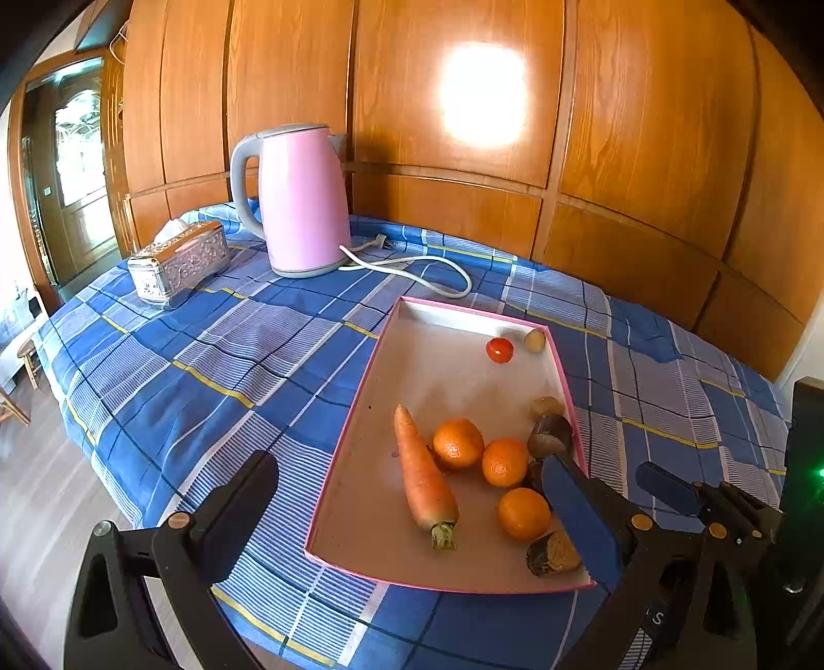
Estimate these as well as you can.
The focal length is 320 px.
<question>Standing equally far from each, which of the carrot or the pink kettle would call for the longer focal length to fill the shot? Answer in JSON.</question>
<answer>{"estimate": "the carrot"}</answer>
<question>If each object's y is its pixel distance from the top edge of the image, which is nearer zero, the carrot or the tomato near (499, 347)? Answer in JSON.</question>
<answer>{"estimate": "the tomato"}</answer>
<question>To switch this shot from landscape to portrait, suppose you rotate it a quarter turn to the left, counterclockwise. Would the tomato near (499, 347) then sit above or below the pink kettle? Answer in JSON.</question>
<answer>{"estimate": "above"}</answer>
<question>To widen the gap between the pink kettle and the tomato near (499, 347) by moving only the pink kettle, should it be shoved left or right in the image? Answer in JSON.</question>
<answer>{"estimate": "left"}</answer>
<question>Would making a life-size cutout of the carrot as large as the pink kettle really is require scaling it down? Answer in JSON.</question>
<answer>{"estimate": "no"}</answer>
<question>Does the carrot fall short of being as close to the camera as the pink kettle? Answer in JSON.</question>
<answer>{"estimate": "no"}</answer>
